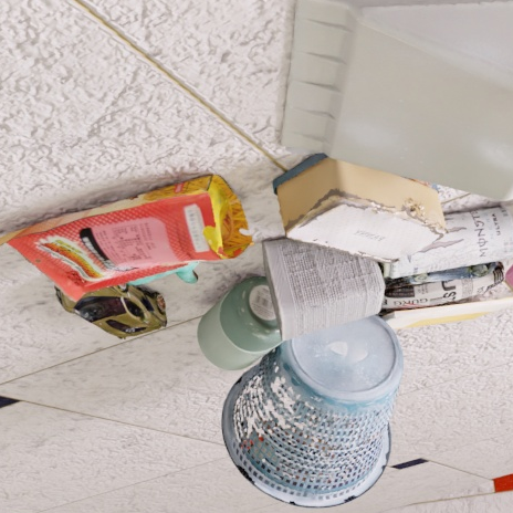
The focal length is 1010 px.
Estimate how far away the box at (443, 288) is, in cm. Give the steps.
Edges: (384, 297), (504, 277)
Real size ~ 14.7 cm
Size in pixels = sqrt((504 - 384)**2 + (297 - 277)**2) = 122 px
Depth = focal length * real size / size in pixels = 1010 * 14.7 / 122 = 121.7 cm
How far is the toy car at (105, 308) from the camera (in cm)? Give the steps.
Edges: (63, 308), (165, 302)
Real size ~ 10.9 cm
Size in pixels = sqrt((165 - 63)**2 + (308 - 302)**2) = 102 px
Depth = focal length * real size / size in pixels = 1010 * 10.9 / 102 = 107.9 cm
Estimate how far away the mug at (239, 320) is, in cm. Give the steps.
Edges: (199, 347), (270, 294)
Real size ~ 10.2 cm
Size in pixels = sqrt((270 - 199)**2 + (347 - 294)**2) = 89 px
Depth = focal length * real size / size in pixels = 1010 * 10.2 / 89 = 115.8 cm
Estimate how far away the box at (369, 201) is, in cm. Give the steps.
Edges: (273, 188), (445, 232)
Real size ~ 16.7 cm
Size in pixels = sqrt((445 - 273)**2 + (232 - 188)**2) = 178 px
Depth = focal length * real size / size in pixels = 1010 * 16.7 / 178 = 94.8 cm
